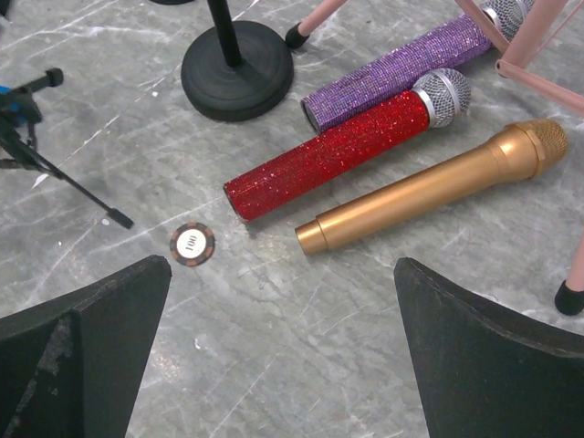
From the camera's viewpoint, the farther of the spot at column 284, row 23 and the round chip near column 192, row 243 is the spot at column 284, row 23.
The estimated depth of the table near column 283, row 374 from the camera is 31.4 cm.
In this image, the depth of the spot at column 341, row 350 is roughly 31.6 cm.
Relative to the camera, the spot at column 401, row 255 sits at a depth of 33.6 cm.
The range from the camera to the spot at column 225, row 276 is 34.3 cm.
